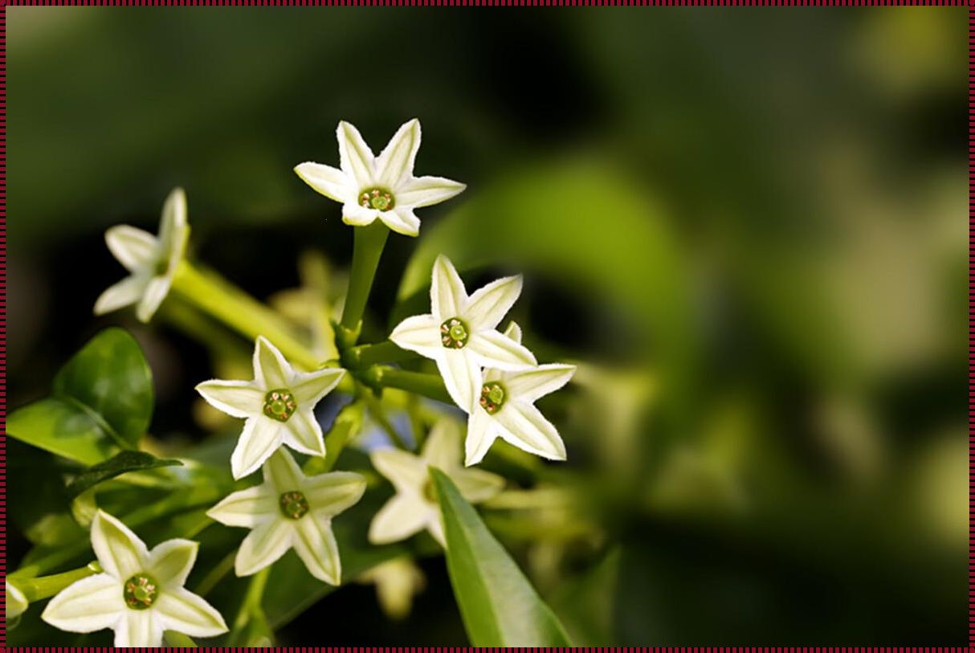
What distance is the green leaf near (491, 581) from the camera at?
I'd say 12.2 cm.
